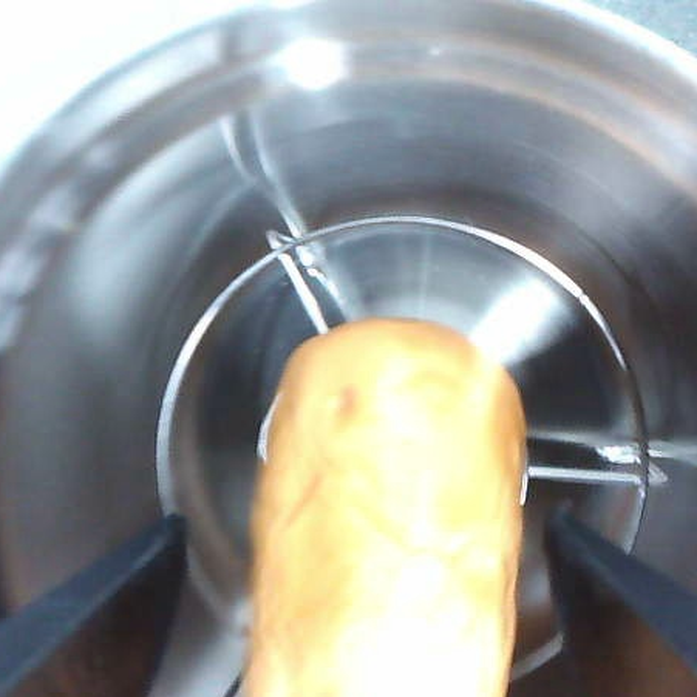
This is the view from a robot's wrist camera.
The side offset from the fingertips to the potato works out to 3 millimeters to the right.
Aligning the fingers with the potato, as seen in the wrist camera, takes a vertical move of 11 millimeters up.
